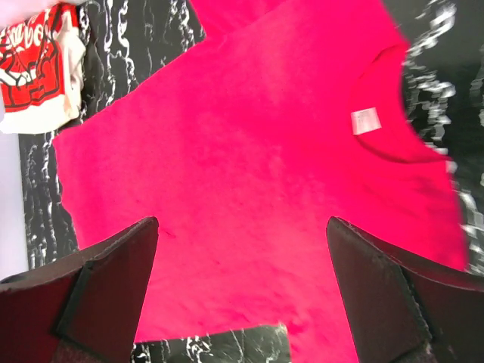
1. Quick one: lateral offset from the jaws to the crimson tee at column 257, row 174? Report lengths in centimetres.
right 1.9
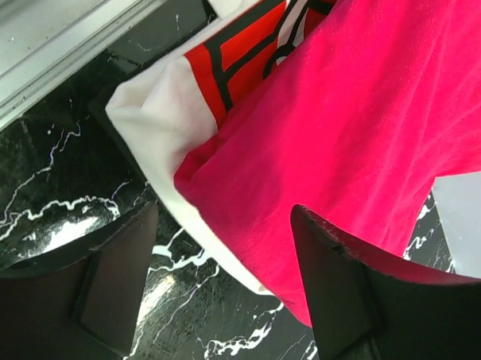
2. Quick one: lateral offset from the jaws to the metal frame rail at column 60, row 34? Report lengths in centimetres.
left 8.0
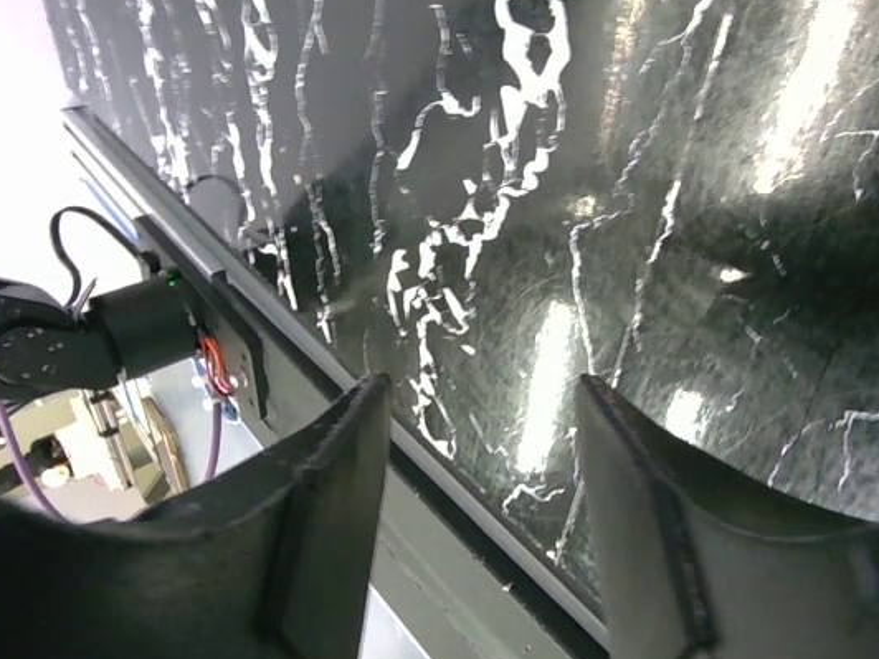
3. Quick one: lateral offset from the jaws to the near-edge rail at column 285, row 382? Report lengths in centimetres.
left 12.1
